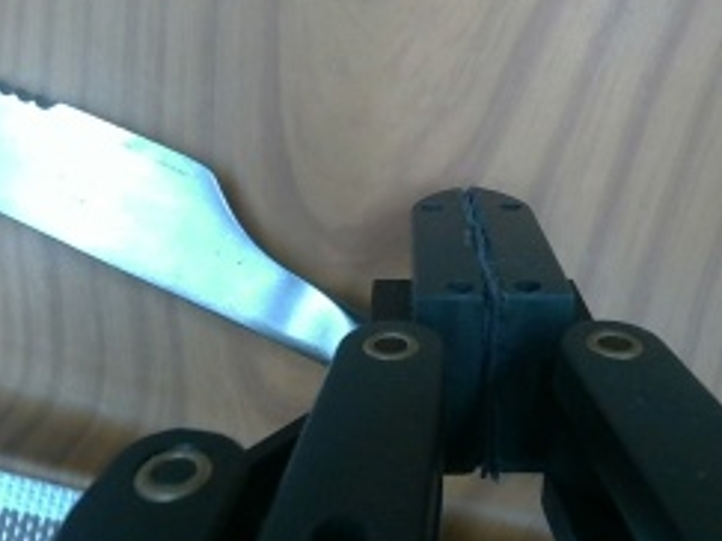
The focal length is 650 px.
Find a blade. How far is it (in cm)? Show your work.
Location: (60, 170)
Edge pixels: (45, 234), (97, 121)
Size in pixels = √((97 − 45)² + (234 − 121)²) = 124 px
Actual size ≈ 2.1 cm
Distance = focal length × actual size / size in pixels = 650 × 2.1 / 124 = 11.0 cm
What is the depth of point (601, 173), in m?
0.112
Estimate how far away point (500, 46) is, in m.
0.109
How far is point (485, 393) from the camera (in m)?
0.080
